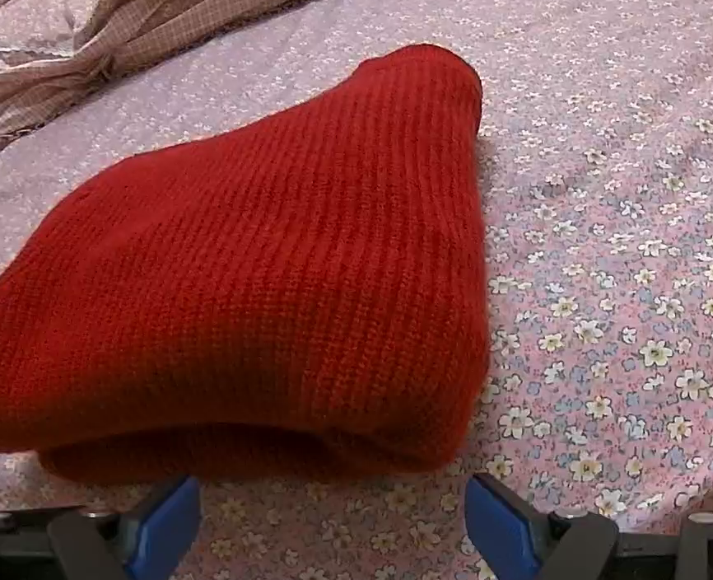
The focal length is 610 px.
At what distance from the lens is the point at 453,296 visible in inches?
7.24

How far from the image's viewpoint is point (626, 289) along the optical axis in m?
0.24

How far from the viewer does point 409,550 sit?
0.20m

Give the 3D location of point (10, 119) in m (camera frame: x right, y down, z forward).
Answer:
(-0.467, -0.242, 0.720)

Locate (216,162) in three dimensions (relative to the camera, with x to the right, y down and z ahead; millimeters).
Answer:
(-60, -55, 256)

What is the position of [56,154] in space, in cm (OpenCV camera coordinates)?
(-33.0, -15.6, 61.3)

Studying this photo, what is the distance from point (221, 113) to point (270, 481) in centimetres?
38.3

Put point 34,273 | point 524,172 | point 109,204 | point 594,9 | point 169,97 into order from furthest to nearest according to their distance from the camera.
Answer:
1. point 169,97
2. point 594,9
3. point 524,172
4. point 109,204
5. point 34,273

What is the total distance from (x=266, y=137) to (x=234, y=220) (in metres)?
0.07

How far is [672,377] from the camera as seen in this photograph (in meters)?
0.21

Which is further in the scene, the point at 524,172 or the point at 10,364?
the point at 524,172

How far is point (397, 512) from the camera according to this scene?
21.1 cm

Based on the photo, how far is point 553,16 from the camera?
47.3 cm

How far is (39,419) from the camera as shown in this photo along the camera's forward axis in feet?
0.65

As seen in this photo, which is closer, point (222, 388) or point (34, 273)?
point (222, 388)

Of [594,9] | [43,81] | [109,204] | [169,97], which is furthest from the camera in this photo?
[43,81]

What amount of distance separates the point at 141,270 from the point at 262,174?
0.189 ft

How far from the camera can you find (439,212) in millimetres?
209

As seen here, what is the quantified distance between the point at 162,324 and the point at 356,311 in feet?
0.20

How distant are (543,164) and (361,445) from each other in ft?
0.67

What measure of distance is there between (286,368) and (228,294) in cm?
2.9

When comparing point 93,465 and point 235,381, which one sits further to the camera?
point 93,465

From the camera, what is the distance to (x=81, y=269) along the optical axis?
22.2 centimetres
